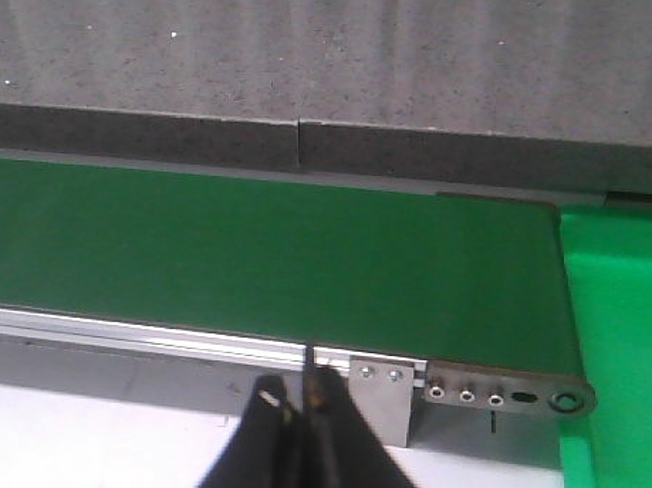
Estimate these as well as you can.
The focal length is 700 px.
Prompt: Along the viewing direction, how far away is point (226, 338)? Reply in plain English.
Response: From where the picture was taken, point (226, 338) is about 372 mm away.

Prompt: i need the depth for point (313, 406)
Reply in plain English.
Response: Point (313, 406) is at a depth of 98 mm.

Prompt: Depth reading at point (323, 70)? Reply in plain English.
Response: In camera coordinates, point (323, 70) has a depth of 578 mm.

Prompt: Estimate depth: point (388, 44). Reply in plain English.
Response: The camera sees point (388, 44) at a depth of 619 mm.

Prompt: If I drew a straight line from point (388, 44) to point (226, 338), how long would it be? Reply in plain English.
Response: The real-world distance between point (388, 44) and point (226, 338) is approximately 351 mm.

Prompt: Could you estimate how much farther point (416, 80) is from the camera than point (402, 260)? Reply in plain English.
Response: Depth-wise, point (416, 80) exceeds point (402, 260) by 141 mm.

Prompt: how far apart point (323, 70) and point (313, 406)
Reply in plain English.
Response: The Euclidean distance from point (323, 70) to point (313, 406) measures 508 mm.

Prompt: I'd like the distance from the camera to point (326, 319). Reply in plain English.
Response: In this image, the depth of point (326, 319) is roughly 382 mm.

